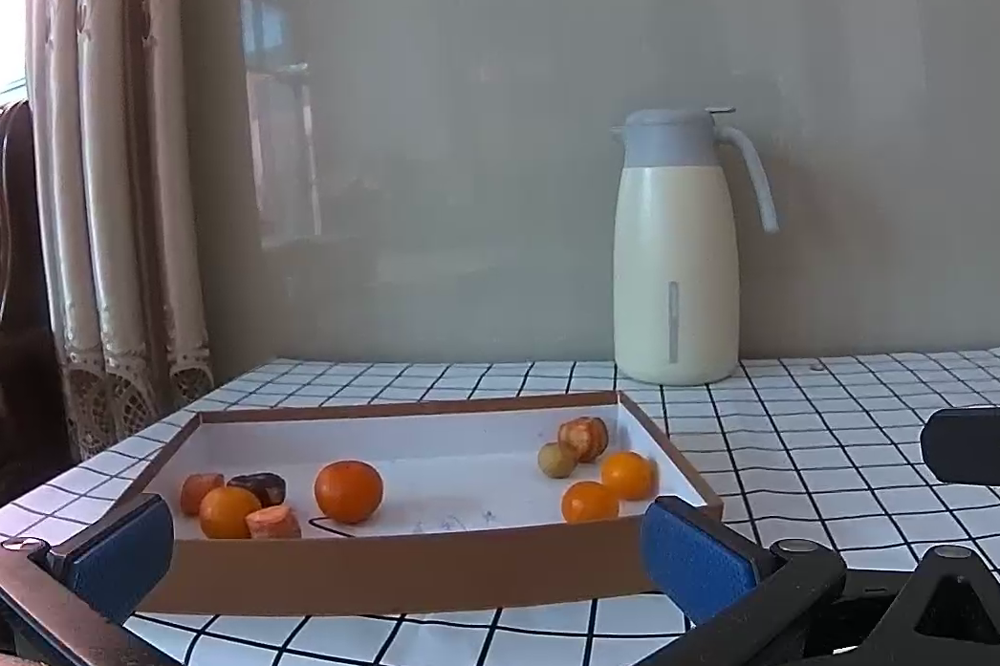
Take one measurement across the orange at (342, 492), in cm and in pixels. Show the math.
Real size ≈ 4.4 cm
Endpoints: (313, 492), (383, 492)
Apparent size = 383 − 313 = 70 px
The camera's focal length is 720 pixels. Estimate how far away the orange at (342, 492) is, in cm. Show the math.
Depth = focal length × real size ÷ apparent size = 720 × 4.4 ÷ 70 = 45.3 cm
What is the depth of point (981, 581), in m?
0.071
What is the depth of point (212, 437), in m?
0.536
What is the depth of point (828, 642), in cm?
8.1
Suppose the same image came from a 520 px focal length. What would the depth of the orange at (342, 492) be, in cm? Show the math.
Depth = focal length × real size ÷ apparent size = 520 × 4.4 ÷ 70 = 32.7 cm
